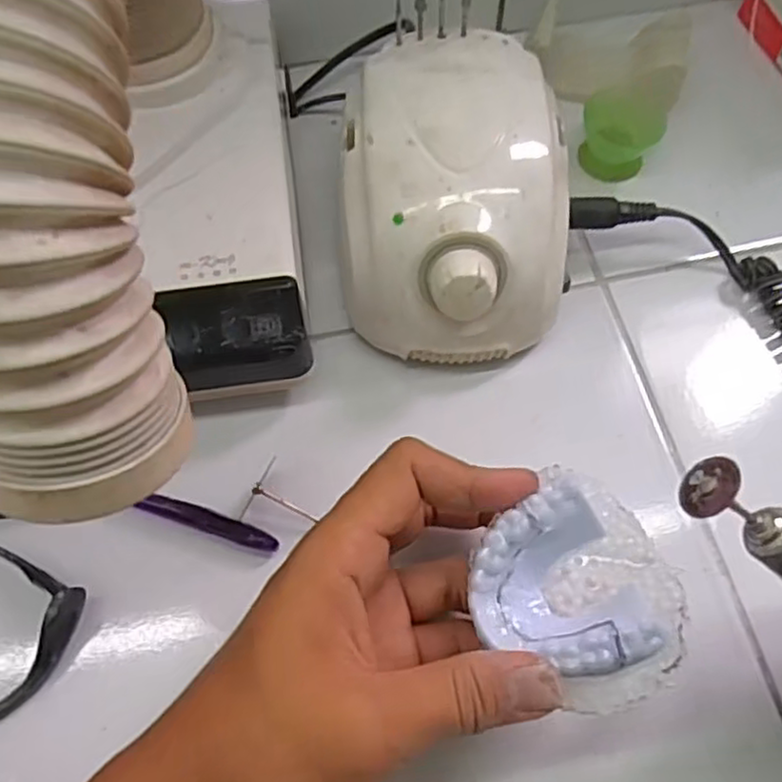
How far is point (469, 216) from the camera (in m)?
0.289
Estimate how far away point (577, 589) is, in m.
0.231
